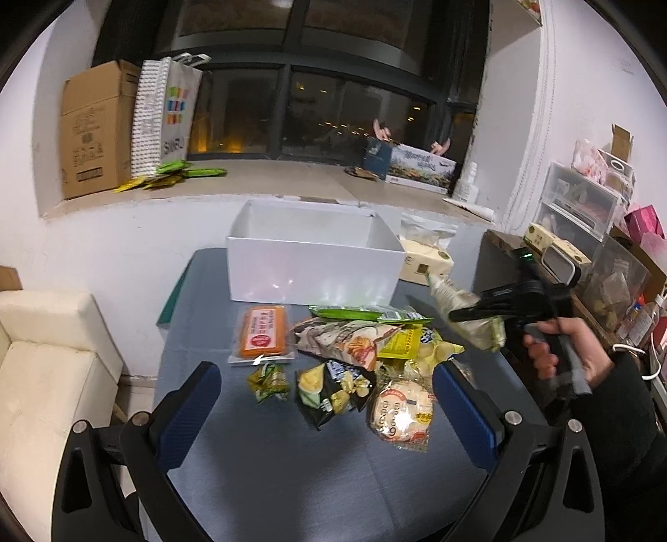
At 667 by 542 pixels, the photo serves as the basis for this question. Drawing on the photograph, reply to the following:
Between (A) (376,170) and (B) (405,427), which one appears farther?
(A) (376,170)

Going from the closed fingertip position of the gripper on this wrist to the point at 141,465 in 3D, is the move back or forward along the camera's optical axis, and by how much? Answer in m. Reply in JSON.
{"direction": "back", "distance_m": 0.087}

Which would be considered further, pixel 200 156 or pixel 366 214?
pixel 200 156

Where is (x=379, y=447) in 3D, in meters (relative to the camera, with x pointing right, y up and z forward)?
(0.058, -0.180, 0.248)

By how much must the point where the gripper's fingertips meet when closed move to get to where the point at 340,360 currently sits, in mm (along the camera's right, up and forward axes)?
(14, -45, 149)

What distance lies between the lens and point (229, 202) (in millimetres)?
491

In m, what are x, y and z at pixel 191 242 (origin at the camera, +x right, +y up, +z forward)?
(-0.311, 0.104, 0.517)

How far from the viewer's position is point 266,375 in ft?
0.88

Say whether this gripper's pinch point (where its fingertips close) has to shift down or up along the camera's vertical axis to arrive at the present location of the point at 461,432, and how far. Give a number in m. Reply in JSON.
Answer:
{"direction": "down", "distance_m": 0.021}

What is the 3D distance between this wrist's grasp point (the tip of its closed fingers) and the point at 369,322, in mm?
177

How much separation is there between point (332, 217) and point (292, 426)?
42.8 cm

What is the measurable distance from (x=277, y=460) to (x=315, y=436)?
5.2cm

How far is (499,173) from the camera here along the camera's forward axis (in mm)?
678

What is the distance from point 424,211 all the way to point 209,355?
59.4 centimetres

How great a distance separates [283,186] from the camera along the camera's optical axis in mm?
586

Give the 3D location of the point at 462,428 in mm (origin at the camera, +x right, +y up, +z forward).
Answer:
(51, -54, 78)

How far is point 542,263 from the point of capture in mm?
541

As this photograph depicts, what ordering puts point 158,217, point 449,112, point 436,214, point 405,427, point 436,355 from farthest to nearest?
point 449,112
point 436,214
point 158,217
point 436,355
point 405,427

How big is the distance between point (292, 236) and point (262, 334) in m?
0.30

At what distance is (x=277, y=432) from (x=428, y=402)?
0.18m

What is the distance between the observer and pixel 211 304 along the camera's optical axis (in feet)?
1.29

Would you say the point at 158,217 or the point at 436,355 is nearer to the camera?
the point at 436,355

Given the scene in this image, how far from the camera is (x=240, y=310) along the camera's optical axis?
393 millimetres

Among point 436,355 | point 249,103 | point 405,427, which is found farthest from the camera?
point 249,103

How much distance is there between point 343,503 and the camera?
7.45 inches

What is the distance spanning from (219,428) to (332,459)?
12.7 cm

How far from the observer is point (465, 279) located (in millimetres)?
812
